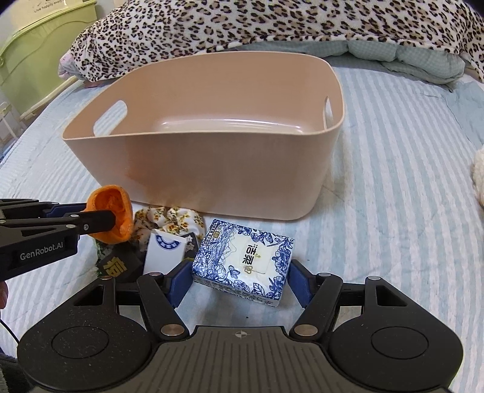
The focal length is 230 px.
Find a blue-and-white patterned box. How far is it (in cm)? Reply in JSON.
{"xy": [241, 261], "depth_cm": 13.0}
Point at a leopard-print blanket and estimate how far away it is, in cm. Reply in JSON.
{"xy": [142, 32], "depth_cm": 45.8}
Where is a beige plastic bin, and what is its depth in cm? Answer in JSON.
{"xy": [226, 133], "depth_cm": 13.5}
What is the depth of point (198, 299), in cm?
18.6
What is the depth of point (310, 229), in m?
0.211
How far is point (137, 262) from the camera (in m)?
0.189
